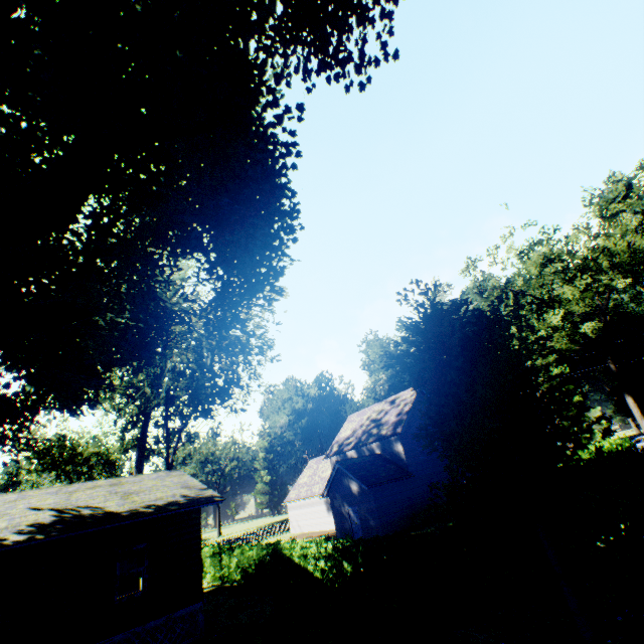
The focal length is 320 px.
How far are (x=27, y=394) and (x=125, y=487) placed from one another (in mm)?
6031

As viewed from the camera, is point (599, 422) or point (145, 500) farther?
point (599, 422)

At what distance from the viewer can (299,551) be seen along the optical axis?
15273mm

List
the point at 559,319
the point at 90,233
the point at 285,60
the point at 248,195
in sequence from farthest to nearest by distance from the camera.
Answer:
the point at 559,319 → the point at 90,233 → the point at 248,195 → the point at 285,60

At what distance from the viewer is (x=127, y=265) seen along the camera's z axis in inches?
510

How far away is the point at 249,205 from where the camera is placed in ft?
33.9

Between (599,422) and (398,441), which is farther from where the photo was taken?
(599,422)

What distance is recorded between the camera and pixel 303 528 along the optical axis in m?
37.5

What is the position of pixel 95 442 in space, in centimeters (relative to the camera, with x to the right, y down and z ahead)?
(-4528, 2399, 6425)

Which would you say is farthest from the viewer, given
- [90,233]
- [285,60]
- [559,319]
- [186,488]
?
[559,319]

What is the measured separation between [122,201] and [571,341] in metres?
34.8

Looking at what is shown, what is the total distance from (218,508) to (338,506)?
165 ft

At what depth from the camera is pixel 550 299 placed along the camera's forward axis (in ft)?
103

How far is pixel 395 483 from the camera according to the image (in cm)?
2616

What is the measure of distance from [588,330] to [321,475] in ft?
102

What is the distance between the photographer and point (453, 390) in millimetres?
8609

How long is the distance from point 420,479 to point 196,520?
20475mm

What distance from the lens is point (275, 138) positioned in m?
9.52

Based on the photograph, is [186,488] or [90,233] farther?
[186,488]

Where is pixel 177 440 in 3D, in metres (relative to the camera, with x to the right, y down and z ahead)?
(-13.77, 11.27, 30.70)

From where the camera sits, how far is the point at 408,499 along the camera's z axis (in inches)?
1028

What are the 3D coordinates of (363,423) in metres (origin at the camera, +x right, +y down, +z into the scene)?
(4.66, 11.29, 35.94)

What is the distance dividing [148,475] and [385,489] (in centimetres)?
1706
